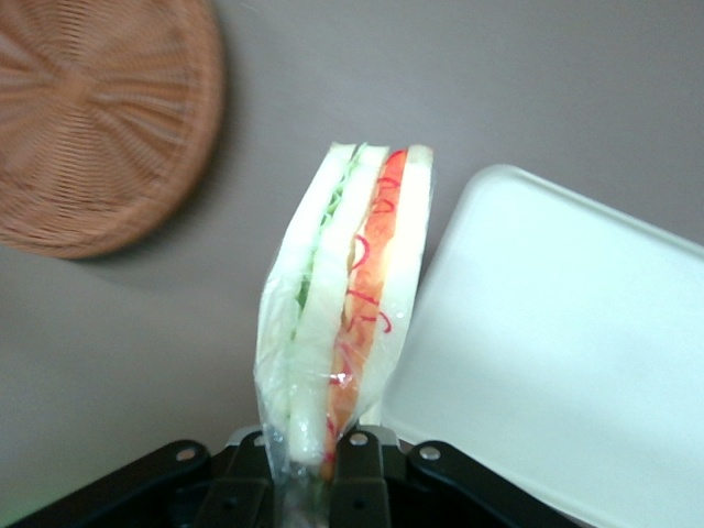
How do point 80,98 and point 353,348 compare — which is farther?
point 80,98

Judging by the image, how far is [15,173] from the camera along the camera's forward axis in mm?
397

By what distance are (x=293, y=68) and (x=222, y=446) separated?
0.369 metres

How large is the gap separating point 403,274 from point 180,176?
25.7 cm

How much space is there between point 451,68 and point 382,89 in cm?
6.1

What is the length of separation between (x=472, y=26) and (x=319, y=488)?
0.376 meters

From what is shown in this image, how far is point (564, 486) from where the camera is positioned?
1.293ft

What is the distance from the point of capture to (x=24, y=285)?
428mm

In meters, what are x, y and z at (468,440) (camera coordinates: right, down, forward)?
(0.106, 0.160, 0.398)

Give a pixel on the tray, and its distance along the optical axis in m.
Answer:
(562, 351), 0.380 m

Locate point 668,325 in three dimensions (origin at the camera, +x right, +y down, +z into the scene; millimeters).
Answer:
(272, 48, 368)

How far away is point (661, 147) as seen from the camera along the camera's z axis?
1.163 ft

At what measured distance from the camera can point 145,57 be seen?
0.370 metres

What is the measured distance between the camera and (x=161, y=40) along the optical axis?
1.197ft

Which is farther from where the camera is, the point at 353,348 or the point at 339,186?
the point at 339,186

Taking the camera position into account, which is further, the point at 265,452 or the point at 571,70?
the point at 571,70

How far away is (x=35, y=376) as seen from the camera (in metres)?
0.441

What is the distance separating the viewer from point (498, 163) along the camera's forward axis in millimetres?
369
